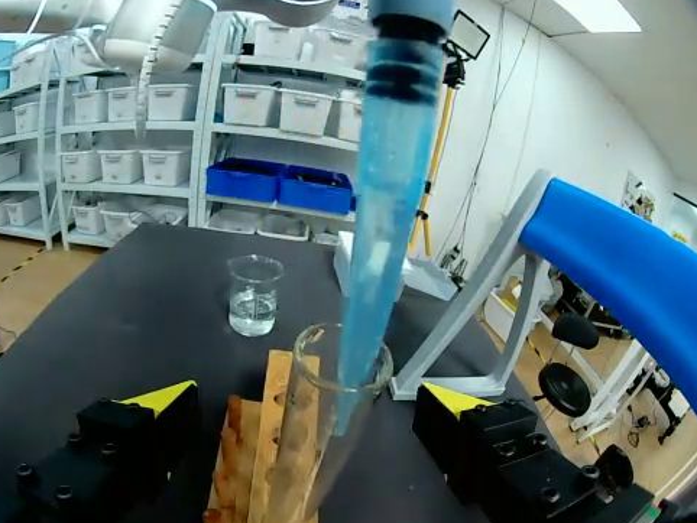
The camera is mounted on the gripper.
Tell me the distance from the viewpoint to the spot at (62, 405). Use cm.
16.8cm
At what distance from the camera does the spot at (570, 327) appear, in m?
1.098m
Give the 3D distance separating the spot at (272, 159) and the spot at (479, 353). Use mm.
2061mm
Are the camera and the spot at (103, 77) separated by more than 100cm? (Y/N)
Y
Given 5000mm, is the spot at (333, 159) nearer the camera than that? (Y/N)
Y
